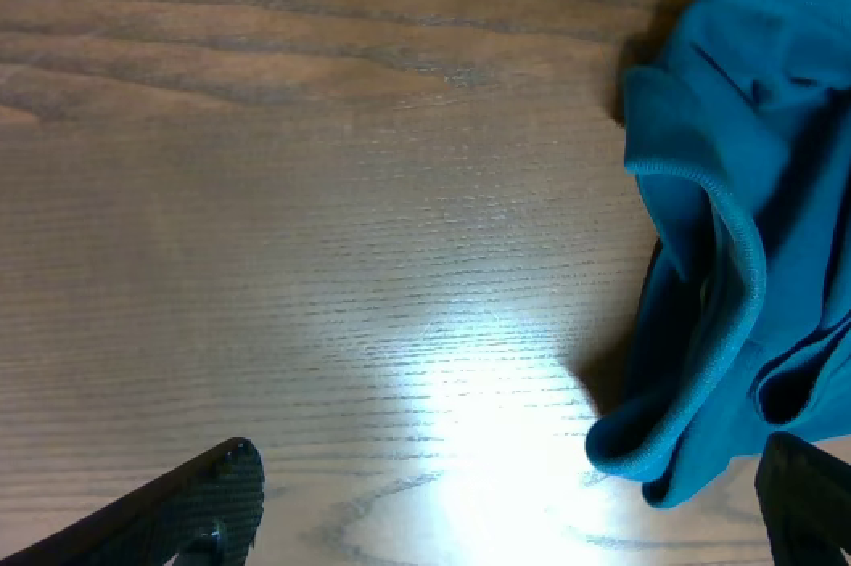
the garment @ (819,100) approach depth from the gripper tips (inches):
7
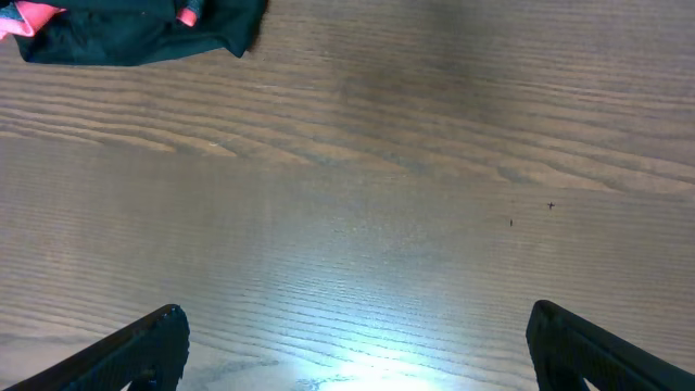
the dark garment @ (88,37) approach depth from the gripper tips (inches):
10
